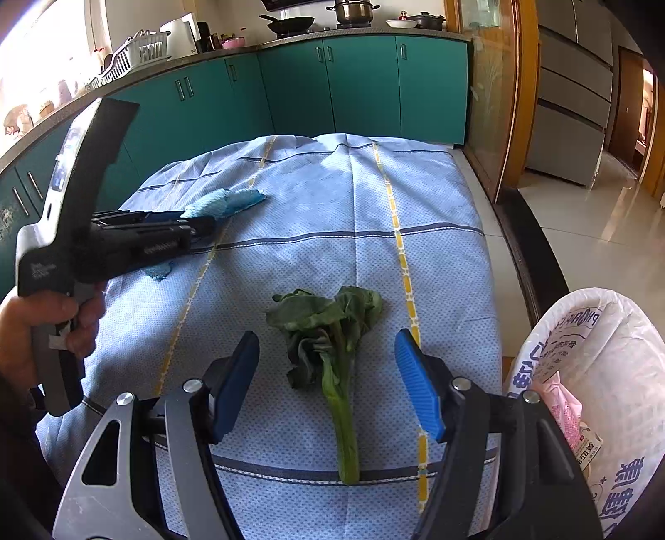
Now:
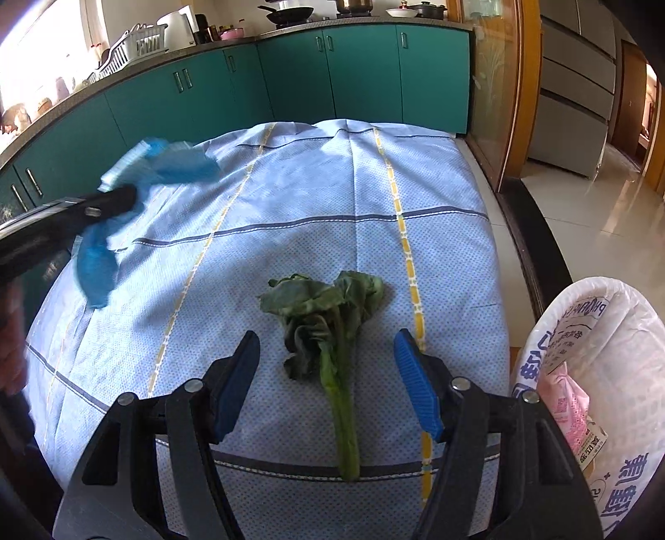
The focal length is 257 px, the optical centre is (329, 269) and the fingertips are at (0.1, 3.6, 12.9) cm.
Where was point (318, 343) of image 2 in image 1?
[321, 355]
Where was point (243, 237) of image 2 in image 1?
[246, 251]
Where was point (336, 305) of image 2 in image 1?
[338, 320]
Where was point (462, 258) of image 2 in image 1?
[457, 274]
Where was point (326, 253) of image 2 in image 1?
[327, 268]
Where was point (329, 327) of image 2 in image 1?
[331, 341]
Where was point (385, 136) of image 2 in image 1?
[384, 151]
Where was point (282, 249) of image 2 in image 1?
[284, 263]
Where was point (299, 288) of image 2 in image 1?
[303, 304]
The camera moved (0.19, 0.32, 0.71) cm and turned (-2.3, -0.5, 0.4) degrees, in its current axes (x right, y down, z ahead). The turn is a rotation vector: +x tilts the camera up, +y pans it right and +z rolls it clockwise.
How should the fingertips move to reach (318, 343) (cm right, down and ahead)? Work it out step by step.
Same point in image 1: (321, 355)
Lens distortion: small
Corrected for the turn = (321, 355) rotated by (2.3, 0.5, -0.4) degrees = (324, 344)
Disparity in x = 324 - 318 = 6 px, too small to triangulate
Estimated depth ≈ 11.2 cm
Right of the camera = (x - centre x) * depth / focal length = (318 - 329) * 11.2 / 257 = -0.5 cm
Down from the camera = (y - centre y) * depth / focal length = (343 - 269) * 11.2 / 257 = 3.2 cm
Offset = (right, down, depth) - fingertips = (-0.5, 3.2, 11.2) - (0.1, 3.6, 12.9) = (-0.6, -0.4, -1.7) cm
Between the fingers? yes
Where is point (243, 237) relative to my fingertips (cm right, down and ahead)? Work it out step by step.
Same point in image 1: (246, 251)
Lens distortion: small
Corrected for the turn = (246, 251) rotated by (2.3, 0.5, -0.4) degrees = (248, 241)
Disparity in x = 248 - 243 = 5 px, too small to triangulate
Estimated depth ≈ 19.1 cm
Right of the camera ≈ -6.7 cm
Down from the camera ≈ -2.5 cm
Offset = (right, down, depth) - fingertips = (-6.7, -2.5, 19.1) - (0.1, 3.6, 12.9) = (-6.8, -6.1, 6.2) cm
Between the fingers? no
